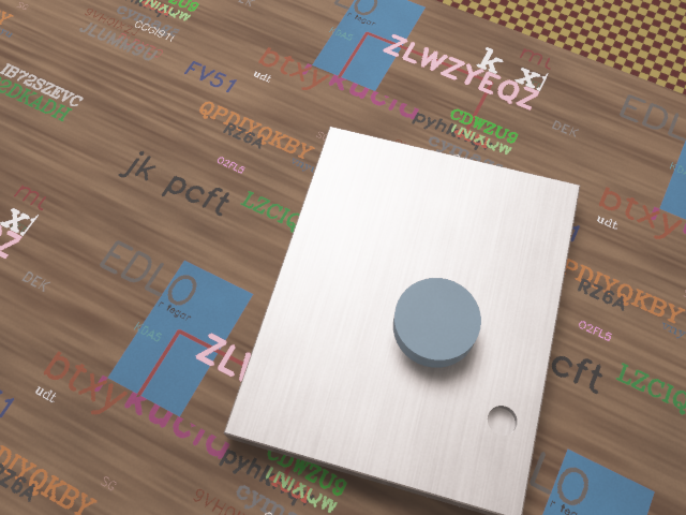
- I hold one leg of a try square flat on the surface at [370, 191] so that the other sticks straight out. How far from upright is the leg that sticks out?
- 0 deg
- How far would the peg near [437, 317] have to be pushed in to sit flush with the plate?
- 10 mm
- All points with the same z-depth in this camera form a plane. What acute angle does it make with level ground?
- 24 deg
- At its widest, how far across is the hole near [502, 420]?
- 10 mm
